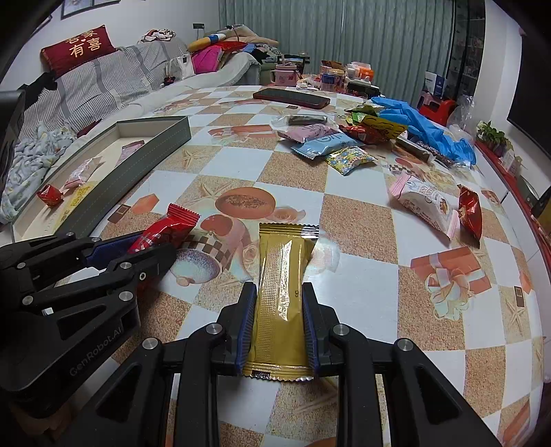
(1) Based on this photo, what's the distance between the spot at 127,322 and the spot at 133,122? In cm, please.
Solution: 37 cm
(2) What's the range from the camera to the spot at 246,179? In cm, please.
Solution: 20 cm
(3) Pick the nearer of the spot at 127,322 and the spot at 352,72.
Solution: the spot at 127,322
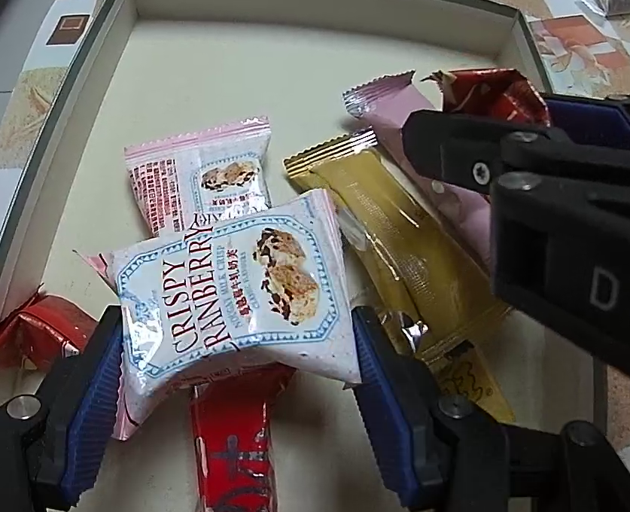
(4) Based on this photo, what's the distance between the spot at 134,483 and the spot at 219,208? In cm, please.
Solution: 10 cm
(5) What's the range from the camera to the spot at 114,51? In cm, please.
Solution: 19 cm
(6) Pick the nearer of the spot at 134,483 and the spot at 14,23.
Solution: the spot at 134,483
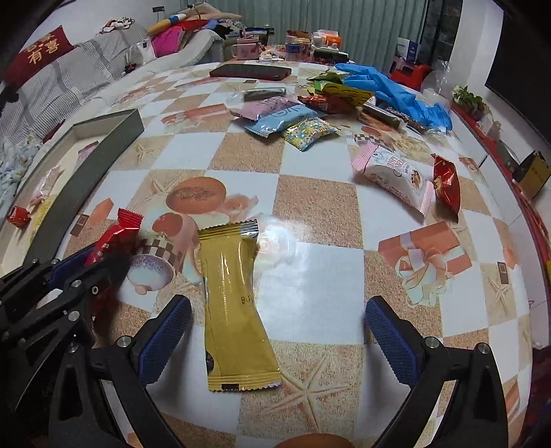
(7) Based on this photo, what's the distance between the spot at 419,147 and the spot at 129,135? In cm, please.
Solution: 37 cm
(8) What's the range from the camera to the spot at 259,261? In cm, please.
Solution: 13 cm
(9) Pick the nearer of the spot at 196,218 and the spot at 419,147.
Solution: the spot at 196,218
